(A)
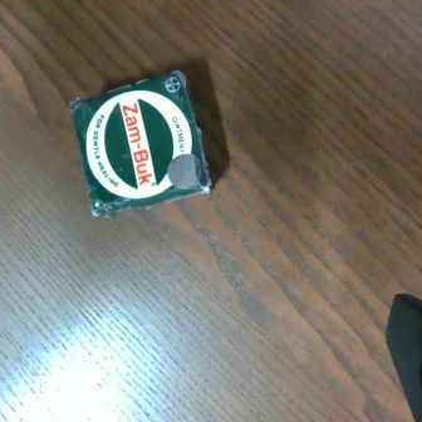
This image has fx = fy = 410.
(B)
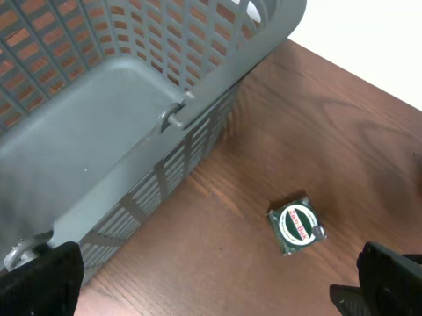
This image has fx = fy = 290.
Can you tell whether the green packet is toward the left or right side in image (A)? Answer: left
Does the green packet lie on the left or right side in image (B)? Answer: right
